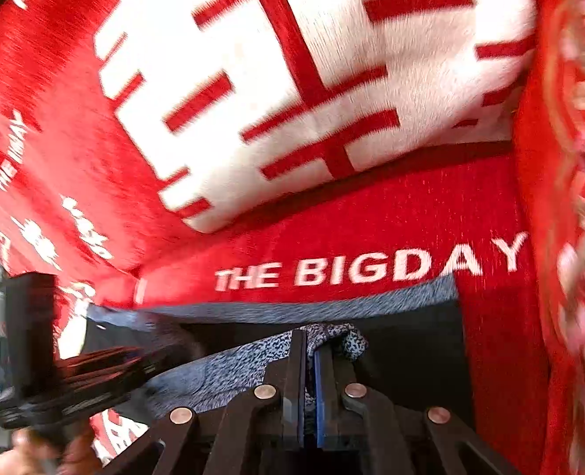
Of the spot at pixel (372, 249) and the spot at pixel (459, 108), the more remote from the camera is the spot at pixel (372, 249).
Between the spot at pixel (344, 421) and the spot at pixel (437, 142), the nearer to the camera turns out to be the spot at pixel (344, 421).
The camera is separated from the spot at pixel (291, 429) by 6.2 cm.
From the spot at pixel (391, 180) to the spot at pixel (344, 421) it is 21.3 cm.
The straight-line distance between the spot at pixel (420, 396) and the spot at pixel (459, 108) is 20.5 cm.
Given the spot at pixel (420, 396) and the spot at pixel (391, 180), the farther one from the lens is the spot at pixel (391, 180).
